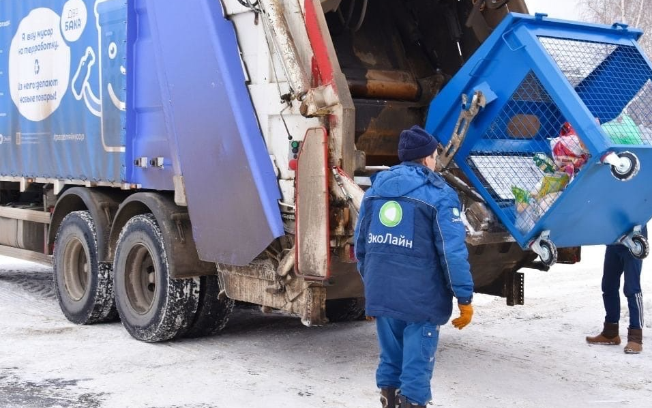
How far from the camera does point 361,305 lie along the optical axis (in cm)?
807

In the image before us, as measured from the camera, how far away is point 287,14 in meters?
5.86

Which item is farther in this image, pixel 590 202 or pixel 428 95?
pixel 428 95

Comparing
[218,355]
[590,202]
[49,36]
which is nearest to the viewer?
[590,202]

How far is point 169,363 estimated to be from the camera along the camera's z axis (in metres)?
6.38

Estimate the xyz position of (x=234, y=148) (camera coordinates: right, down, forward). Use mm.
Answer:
(-601, -367, 6080)

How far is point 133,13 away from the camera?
7.15 metres

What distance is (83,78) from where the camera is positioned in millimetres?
7833

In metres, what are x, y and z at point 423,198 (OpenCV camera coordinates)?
(0.47, -0.02, 4.46)

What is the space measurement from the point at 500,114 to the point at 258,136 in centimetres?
156

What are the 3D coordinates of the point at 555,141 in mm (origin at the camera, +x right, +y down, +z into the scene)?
(1330, -361, 5378)

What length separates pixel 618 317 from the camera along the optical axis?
716 cm

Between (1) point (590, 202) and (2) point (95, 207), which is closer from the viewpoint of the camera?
(1) point (590, 202)

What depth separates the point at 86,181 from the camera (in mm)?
7801

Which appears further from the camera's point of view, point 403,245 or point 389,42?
point 389,42

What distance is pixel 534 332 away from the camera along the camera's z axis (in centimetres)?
763

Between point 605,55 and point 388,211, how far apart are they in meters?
2.13

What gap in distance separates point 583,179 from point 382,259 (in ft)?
4.48

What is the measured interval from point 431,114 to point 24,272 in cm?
745

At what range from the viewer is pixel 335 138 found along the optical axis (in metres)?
5.51

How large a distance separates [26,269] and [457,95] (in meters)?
7.99

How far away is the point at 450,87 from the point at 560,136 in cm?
81

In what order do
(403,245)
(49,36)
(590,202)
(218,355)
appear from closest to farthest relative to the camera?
(403,245), (590,202), (218,355), (49,36)
